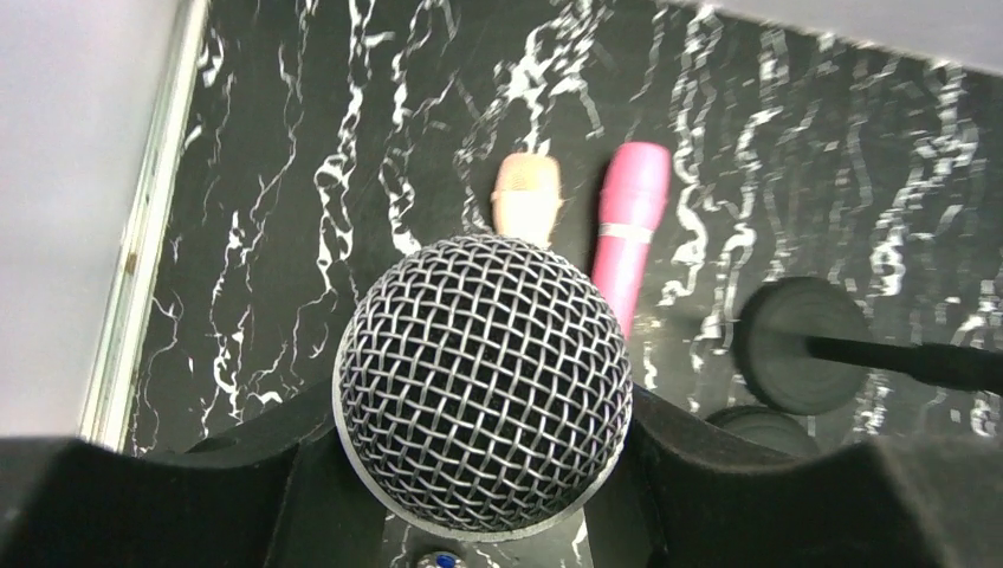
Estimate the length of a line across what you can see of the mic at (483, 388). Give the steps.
Real size ~ 5.4 cm
Endpoints: (332, 388), (631, 388)
Size in the image = 631 - 332 = 299 px
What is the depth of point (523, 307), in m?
0.09
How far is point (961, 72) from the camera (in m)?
0.42
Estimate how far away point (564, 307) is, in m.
0.09
